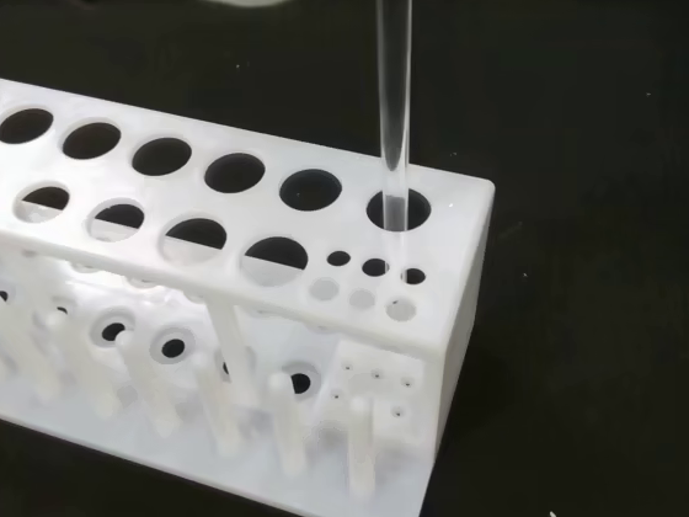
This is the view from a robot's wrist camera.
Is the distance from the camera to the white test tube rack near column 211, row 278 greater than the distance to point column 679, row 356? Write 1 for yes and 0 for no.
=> 0
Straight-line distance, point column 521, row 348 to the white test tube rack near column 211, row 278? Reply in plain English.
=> A straight line from point column 521, row 348 to the white test tube rack near column 211, row 278 would be 0.145 m long.
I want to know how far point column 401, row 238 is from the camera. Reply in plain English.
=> Judging by eye, point column 401, row 238 is 0.240 m from the camera.
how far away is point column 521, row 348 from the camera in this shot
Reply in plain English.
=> Point column 521, row 348 appears at a camera distance of 0.315 m.
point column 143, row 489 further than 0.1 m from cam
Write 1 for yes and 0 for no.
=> 1
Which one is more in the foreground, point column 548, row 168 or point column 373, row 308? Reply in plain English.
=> When point column 548, row 168 and point column 373, row 308 are compared by distance to the camera, the closer is point column 373, row 308.
